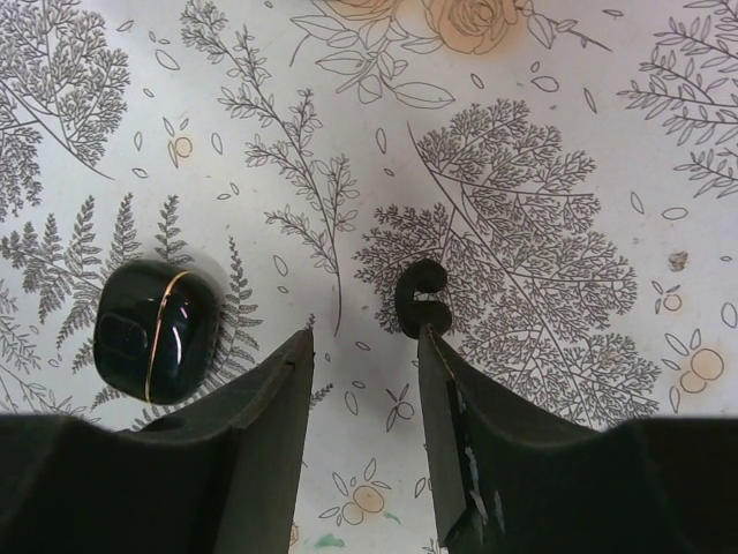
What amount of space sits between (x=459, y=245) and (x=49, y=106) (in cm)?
17.2

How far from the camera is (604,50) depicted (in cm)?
14.3

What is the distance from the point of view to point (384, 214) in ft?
0.535

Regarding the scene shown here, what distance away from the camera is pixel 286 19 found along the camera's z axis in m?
0.159

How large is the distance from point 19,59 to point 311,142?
0.413 ft

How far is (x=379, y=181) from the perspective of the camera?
6.37 inches

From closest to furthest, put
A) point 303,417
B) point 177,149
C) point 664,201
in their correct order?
point 303,417 → point 664,201 → point 177,149

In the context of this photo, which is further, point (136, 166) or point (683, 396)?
point (136, 166)

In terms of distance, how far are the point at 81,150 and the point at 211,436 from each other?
0.168 metres

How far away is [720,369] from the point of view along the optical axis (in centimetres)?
15.1

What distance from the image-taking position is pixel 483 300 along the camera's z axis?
162 millimetres

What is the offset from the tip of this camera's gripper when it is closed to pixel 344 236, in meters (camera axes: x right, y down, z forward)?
(-0.008, -0.036, 0.018)

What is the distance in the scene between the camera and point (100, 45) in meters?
0.172

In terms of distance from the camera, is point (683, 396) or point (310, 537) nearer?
point (683, 396)

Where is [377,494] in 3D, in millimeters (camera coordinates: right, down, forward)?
(3, 85, 180)

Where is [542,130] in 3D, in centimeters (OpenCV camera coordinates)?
(5.8, -5.0, 15.0)

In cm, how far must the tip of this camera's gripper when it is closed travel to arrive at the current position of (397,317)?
2.3

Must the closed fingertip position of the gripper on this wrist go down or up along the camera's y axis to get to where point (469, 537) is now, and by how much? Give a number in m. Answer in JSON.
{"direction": "down", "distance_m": 0.023}

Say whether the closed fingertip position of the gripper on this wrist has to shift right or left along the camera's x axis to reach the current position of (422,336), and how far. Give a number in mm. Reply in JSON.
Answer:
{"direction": "right", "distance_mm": 18}

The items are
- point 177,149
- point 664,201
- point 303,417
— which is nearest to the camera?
point 303,417

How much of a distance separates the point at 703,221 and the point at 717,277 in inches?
0.76

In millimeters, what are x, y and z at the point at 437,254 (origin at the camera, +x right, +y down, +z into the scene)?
(24, -10, 162)

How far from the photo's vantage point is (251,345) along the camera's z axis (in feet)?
0.591

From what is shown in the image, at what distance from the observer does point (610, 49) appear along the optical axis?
0.469ft

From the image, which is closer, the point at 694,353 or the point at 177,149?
the point at 694,353

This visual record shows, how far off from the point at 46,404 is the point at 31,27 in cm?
15.8

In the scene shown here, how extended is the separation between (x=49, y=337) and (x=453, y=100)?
0.638 feet
